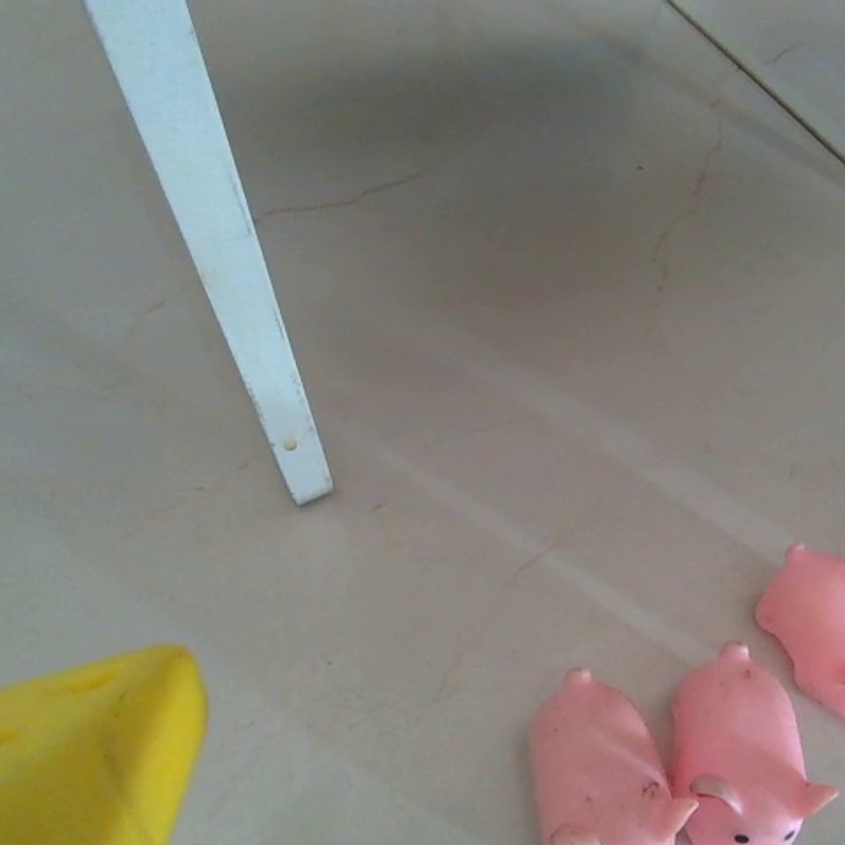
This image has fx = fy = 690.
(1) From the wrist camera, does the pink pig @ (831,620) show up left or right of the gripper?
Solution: Right.
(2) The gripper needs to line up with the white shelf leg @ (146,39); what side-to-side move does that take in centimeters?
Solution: Left: 5.1 cm.
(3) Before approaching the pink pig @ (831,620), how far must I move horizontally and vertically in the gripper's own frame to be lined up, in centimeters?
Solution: Right: 7.7 cm; down: 5.0 cm.
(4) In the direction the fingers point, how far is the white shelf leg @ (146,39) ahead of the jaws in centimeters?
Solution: 3.3 cm.
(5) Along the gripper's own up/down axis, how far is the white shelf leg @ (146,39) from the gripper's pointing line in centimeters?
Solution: Up: 7.8 cm.
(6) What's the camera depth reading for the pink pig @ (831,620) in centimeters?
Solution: 17.6 cm.
